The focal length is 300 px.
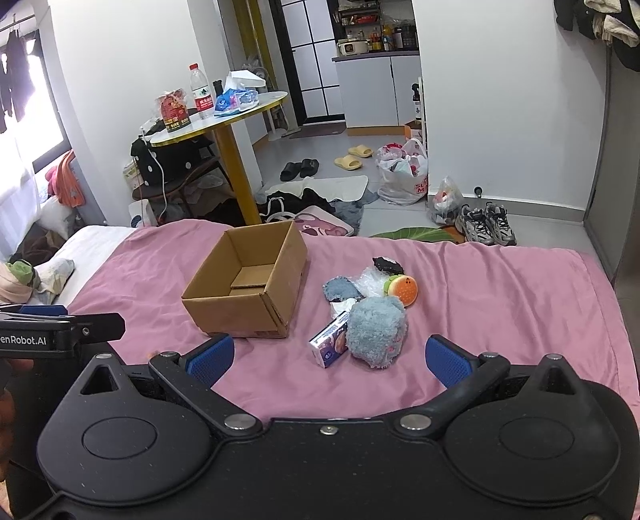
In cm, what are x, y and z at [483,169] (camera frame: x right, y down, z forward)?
(75.5, -46.1, 126.3)

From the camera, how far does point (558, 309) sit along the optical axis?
36.5 cm

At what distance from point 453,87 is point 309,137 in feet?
6.390

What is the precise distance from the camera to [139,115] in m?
1.284

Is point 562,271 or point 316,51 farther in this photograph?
point 316,51

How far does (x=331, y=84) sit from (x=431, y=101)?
6.562ft

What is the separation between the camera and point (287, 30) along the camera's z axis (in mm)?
2408

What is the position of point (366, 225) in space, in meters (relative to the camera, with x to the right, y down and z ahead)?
(0.187, -0.193, 1.461)

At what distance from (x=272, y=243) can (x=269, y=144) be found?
2.652 metres

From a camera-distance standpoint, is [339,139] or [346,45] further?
[339,139]

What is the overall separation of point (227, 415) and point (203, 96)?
3.636 ft

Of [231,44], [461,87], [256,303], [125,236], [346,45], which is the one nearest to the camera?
[256,303]

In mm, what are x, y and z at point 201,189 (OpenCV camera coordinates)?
(-781, -459, 1680)

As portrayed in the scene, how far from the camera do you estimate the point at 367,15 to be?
202.4cm

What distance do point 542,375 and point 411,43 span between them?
2.798 m

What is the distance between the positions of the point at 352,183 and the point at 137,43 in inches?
63.04

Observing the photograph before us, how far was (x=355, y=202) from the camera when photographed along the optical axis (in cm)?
161.8

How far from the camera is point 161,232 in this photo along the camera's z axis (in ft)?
2.562

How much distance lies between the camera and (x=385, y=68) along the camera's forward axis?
80.29 inches

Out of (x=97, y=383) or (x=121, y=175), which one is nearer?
(x=97, y=383)

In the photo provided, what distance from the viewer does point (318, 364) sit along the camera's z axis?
40.5 centimetres

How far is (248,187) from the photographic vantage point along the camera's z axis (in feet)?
4.006

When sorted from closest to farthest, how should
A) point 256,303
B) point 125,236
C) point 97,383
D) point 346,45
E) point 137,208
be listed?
1. point 97,383
2. point 256,303
3. point 125,236
4. point 137,208
5. point 346,45
